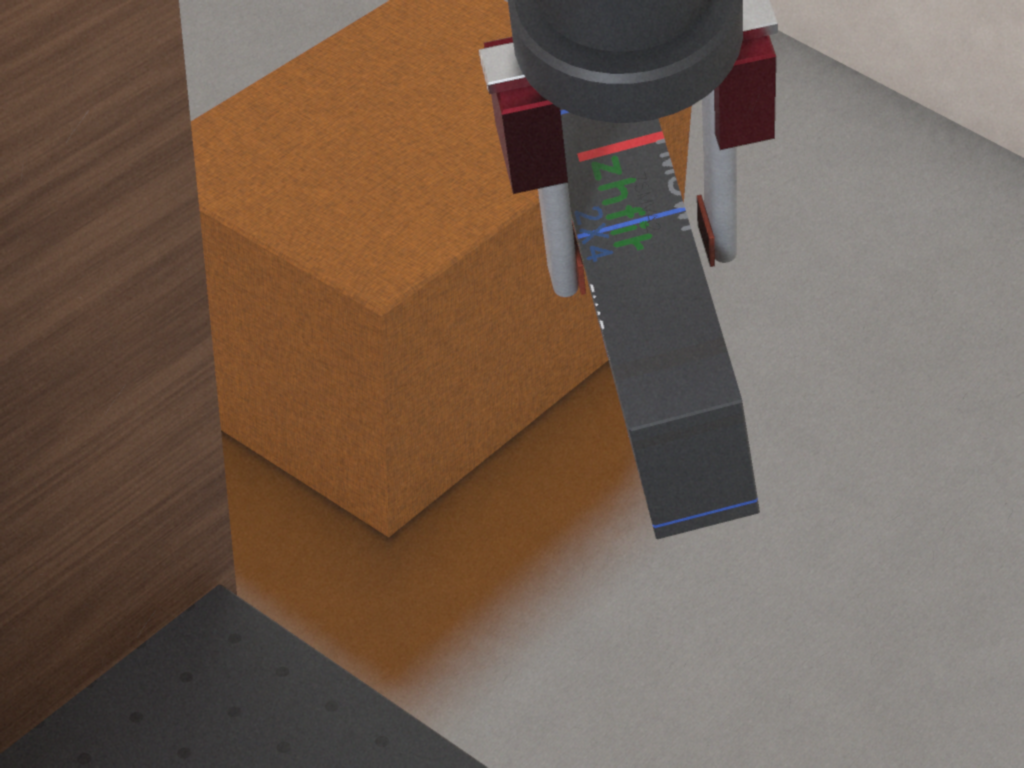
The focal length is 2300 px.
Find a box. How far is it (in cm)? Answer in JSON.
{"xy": [658, 326], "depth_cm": 81.8}
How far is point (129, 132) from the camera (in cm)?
99.8
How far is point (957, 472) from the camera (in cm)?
264.6
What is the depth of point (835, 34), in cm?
323.9
